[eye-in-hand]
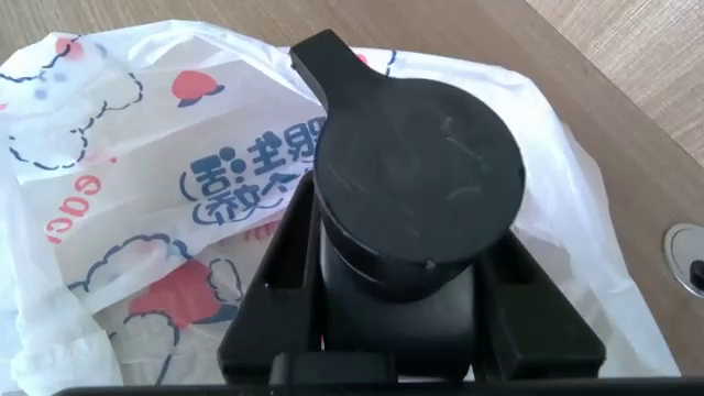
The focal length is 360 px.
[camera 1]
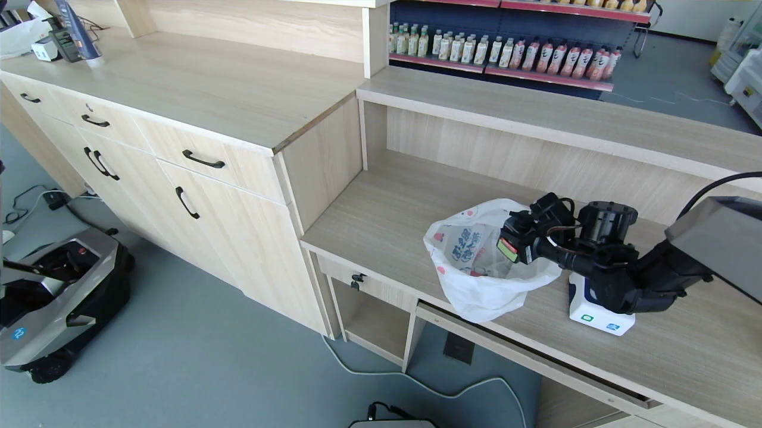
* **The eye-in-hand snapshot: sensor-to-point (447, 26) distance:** 33.2 cm
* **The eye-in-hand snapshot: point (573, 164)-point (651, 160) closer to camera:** Point (573, 164)
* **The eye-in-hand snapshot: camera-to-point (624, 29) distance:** 30.2 cm
